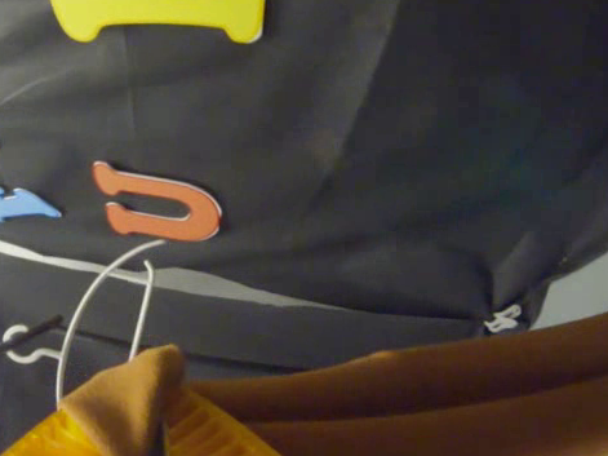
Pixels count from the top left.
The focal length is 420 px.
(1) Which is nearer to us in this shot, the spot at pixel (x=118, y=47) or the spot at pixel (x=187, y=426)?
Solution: spot at pixel (x=187, y=426)
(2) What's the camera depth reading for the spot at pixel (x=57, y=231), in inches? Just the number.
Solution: 37
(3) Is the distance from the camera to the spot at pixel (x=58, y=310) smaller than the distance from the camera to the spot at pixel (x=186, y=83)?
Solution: Nope
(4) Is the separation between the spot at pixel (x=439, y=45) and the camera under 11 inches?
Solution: Nope
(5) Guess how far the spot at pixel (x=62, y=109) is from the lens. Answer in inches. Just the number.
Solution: 23
